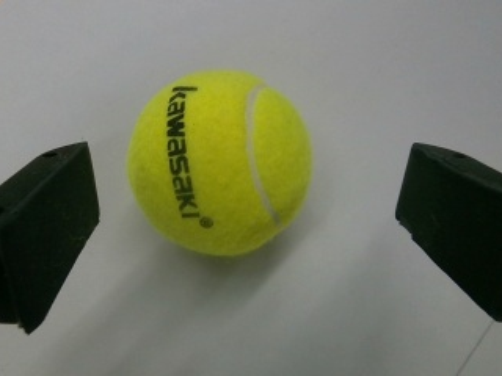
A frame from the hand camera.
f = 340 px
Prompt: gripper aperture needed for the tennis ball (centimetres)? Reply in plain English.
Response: Close to 5.8 cm.

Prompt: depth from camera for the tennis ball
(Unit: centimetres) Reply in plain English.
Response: Around 9.3 cm.

